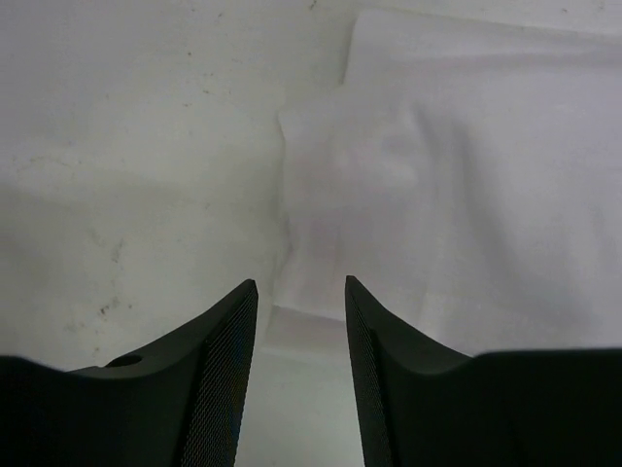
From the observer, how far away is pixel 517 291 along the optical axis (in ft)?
0.638

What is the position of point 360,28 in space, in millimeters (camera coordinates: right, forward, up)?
(24, 193, 106)

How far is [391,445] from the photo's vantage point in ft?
0.215

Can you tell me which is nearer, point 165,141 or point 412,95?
point 412,95

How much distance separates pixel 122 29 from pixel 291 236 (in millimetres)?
166

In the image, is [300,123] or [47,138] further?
[47,138]

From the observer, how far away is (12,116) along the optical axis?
0.273 metres

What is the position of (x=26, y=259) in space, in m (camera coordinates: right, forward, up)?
(-0.224, 0.295, -0.017)

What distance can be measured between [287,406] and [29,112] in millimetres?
271

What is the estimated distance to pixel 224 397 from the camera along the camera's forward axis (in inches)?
3.61

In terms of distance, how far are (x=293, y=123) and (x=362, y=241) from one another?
3.00 inches

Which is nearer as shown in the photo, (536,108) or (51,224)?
(536,108)

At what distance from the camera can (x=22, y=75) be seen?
26.3 centimetres

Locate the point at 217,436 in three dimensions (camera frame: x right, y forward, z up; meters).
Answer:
(-0.021, 0.085, -0.045)

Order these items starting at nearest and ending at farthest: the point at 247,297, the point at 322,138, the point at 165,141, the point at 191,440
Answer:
1. the point at 191,440
2. the point at 247,297
3. the point at 322,138
4. the point at 165,141

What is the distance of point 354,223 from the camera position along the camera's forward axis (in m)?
0.213

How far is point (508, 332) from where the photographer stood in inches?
7.84

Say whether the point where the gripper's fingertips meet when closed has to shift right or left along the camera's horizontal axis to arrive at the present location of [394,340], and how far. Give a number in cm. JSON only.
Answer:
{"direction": "right", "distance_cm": 2.3}

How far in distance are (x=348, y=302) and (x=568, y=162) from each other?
5.13 inches

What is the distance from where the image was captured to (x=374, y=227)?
21.0 cm

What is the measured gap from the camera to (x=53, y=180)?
0.894 feet

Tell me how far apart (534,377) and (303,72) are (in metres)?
0.202

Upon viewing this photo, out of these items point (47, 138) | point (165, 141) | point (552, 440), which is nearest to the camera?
point (552, 440)

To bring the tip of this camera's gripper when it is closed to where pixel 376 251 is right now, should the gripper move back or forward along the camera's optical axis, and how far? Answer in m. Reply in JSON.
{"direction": "forward", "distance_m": 0.063}

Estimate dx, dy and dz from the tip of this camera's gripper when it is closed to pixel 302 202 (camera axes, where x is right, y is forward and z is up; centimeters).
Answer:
(-0.1, 7.0, 3.9)

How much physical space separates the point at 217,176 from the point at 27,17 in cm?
17.3

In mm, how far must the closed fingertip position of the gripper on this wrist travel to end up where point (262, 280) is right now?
91
